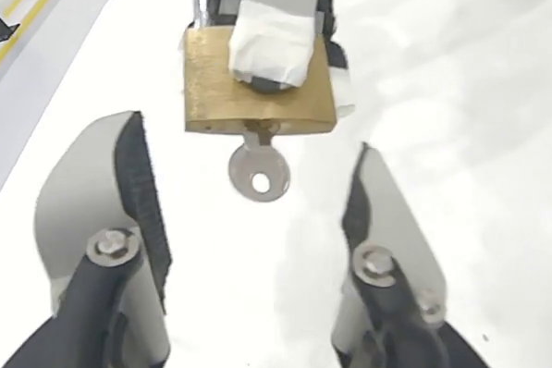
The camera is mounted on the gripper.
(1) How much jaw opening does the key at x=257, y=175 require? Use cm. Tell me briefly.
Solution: The real-world width of the key at x=257, y=175 is close to 2.1 centimetres.
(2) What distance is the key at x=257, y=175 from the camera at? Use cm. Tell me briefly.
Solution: The key at x=257, y=175 appears at a camera distance of 14.1 centimetres.
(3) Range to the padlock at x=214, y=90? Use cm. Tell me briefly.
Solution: Measured from the camera, the padlock at x=214, y=90 is 12.8 centimetres away.
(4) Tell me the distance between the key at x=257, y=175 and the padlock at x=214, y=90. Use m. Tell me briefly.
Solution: Going straight from the key at x=257, y=175 to the padlock at x=214, y=90 covers 0.031 metres.
